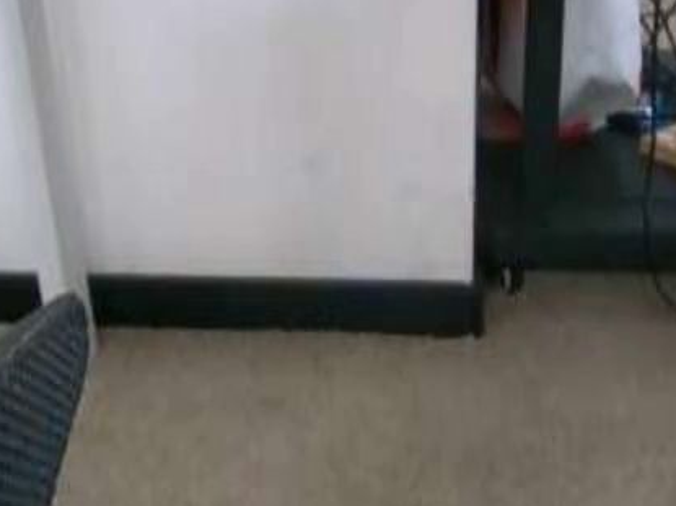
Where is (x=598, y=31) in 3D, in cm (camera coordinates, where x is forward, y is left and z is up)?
(98.6, -32.7, 20.7)

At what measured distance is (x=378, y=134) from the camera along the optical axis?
0.83 metres

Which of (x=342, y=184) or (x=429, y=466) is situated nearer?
(x=429, y=466)

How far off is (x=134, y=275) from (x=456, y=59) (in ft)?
1.33

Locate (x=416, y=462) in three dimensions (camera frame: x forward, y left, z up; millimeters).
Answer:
(726, -72, -144)

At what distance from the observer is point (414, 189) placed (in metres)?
0.85

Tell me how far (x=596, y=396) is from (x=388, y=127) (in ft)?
0.96

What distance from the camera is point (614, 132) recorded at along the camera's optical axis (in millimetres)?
1130

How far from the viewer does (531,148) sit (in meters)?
0.94

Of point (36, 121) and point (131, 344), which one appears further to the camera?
point (131, 344)

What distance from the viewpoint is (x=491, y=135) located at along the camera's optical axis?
110.6 centimetres

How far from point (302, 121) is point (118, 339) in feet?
0.93

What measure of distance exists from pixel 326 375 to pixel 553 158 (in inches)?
13.27

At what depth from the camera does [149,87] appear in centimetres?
83.7

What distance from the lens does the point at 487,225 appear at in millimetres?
931

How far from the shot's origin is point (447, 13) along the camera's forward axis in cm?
78.6

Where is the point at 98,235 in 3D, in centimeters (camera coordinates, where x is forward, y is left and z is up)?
(89.7, 26.8, 1.4)

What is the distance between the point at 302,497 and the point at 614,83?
1.953 ft

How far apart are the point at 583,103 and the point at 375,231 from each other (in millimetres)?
355

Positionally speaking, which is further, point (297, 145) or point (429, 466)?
point (297, 145)

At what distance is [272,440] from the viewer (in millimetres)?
759
